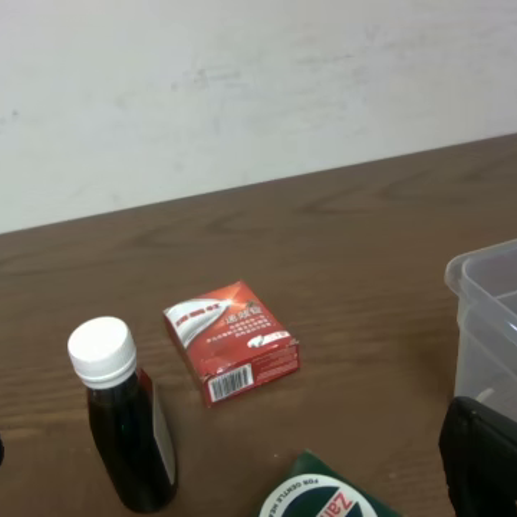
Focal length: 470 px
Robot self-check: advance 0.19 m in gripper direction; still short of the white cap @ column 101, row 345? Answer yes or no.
no

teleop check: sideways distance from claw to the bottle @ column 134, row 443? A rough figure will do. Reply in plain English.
0.04 m to the left, approximately.

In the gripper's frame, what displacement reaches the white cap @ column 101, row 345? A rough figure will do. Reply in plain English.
Move 0.05 m to the left, 0.06 m down and 0.11 m forward.

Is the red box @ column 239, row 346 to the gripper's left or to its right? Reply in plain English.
Right, I think.

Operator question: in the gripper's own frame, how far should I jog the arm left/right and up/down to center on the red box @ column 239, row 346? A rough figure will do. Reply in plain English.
To center the red box @ column 239, row 346 on the tool axis, the gripper moves 0.02 m to the right and 0.12 m down.

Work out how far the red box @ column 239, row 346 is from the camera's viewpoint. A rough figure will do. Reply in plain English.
The red box @ column 239, row 346 sits about 0.31 m away.

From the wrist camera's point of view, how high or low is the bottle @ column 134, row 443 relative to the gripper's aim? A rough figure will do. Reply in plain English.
0.11 m down relative to the gripper axis.

